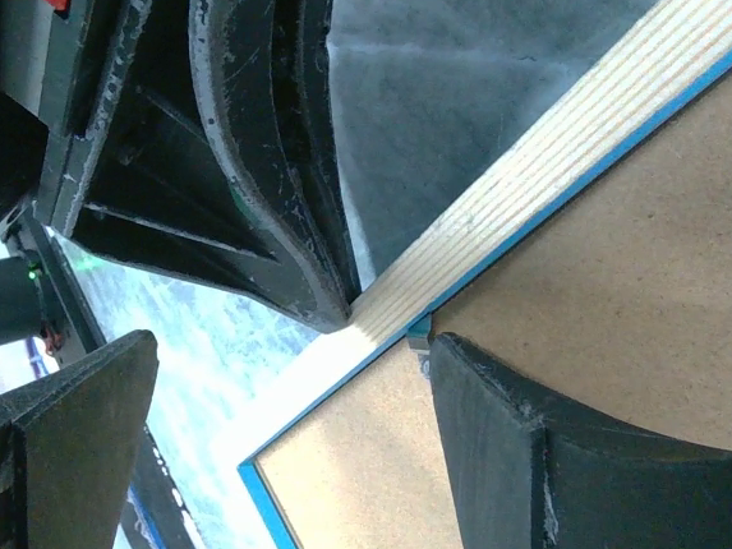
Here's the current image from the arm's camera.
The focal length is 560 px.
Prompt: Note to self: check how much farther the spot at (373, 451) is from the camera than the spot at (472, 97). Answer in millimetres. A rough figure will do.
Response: 42 mm.

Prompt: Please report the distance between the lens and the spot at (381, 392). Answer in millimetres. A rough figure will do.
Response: I'd say 179 mm.

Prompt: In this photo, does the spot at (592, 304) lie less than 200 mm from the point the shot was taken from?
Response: yes

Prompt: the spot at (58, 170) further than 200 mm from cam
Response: no

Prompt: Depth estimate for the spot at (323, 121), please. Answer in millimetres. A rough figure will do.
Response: It's roughly 130 mm from the lens.

